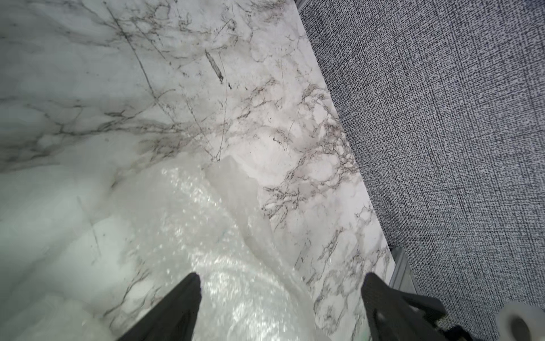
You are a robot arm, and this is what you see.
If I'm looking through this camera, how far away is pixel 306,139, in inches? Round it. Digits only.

15

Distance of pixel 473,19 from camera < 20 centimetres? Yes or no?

no

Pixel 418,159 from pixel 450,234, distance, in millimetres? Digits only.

199

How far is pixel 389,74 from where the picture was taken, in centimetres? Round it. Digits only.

44

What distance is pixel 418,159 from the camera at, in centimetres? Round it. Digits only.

46

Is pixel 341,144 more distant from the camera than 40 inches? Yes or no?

no

